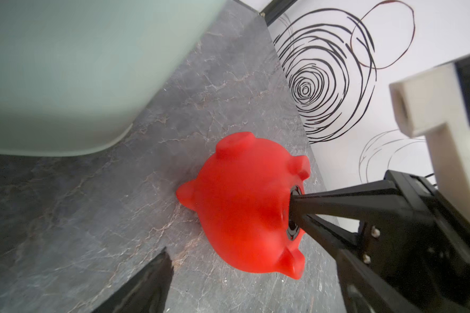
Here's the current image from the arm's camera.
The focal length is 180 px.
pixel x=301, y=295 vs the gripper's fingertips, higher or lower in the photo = lower
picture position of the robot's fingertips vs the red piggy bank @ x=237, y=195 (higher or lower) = lower
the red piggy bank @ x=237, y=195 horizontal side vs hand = left
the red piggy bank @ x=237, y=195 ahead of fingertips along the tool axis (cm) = 4.1
